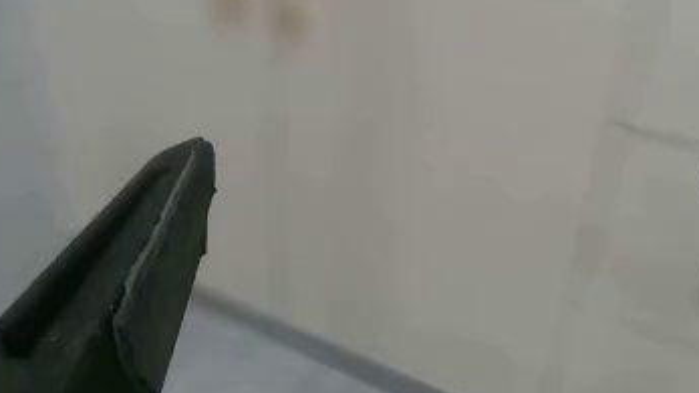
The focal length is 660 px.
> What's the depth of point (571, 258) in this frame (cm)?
67.2
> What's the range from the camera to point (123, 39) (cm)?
88.6
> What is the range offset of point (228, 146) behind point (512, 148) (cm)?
22.3
